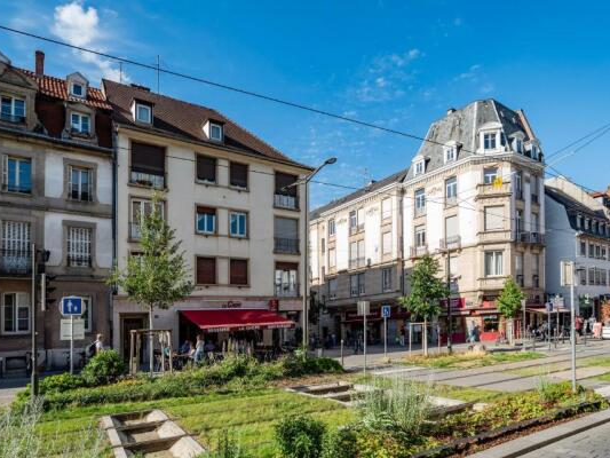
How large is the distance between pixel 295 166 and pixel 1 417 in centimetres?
2814

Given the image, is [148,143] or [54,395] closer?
[54,395]

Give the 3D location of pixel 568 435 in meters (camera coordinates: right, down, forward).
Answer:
(4.34, 3.40, 8.57)

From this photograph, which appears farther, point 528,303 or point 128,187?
point 528,303

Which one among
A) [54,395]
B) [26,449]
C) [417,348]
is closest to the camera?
[26,449]

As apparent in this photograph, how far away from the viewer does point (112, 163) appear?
26.4 m

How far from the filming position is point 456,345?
37460 mm

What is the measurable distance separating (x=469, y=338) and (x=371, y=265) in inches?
567

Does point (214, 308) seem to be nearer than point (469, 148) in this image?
Yes

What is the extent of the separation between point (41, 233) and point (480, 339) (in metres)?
32.1

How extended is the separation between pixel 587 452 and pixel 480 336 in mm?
35048

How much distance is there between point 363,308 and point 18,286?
50.1ft

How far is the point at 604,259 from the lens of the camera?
52.8 meters

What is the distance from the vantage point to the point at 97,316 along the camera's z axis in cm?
2502

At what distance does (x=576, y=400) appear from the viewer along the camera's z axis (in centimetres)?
1058

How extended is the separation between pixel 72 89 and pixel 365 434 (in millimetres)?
25333

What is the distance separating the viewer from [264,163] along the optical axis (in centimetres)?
3214

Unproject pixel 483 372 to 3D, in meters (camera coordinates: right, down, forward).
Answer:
(6.56, 5.28, 19.10)

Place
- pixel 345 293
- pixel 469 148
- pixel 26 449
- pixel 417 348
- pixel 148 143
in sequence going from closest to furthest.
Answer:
pixel 26 449
pixel 148 143
pixel 417 348
pixel 469 148
pixel 345 293

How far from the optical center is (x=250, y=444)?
26.6ft

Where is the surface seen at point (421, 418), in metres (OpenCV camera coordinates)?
(1.82, 2.95, 8.09)

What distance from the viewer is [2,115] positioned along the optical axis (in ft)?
77.2

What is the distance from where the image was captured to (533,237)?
4318cm
